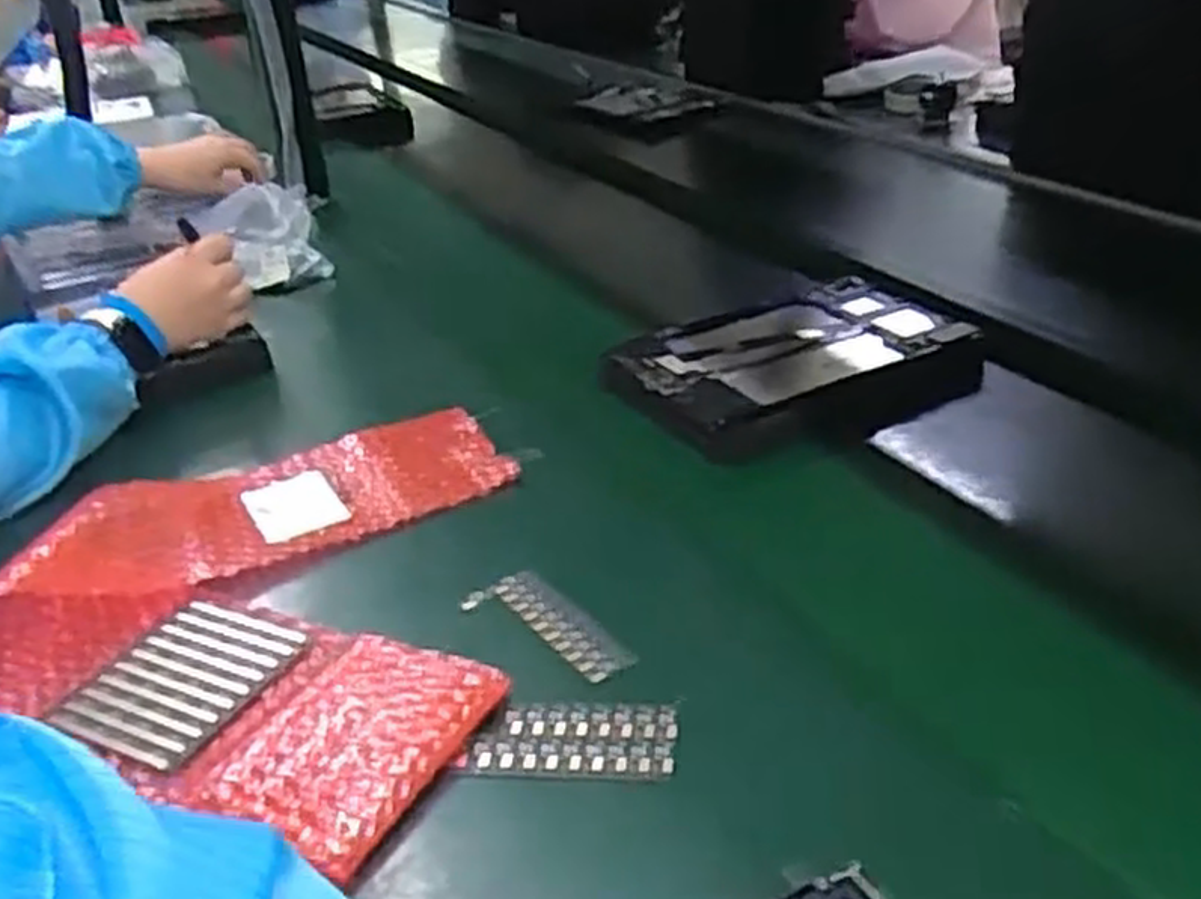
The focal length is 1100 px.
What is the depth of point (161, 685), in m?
0.538
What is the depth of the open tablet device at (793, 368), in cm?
77.8
